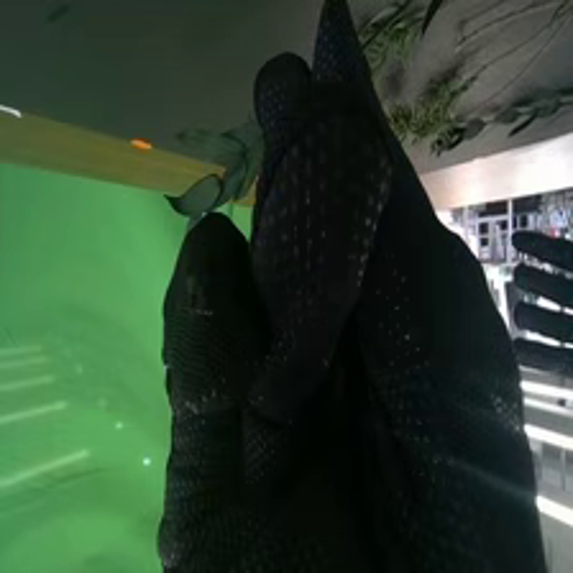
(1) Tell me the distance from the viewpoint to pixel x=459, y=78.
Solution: Looks like 7.5 in.
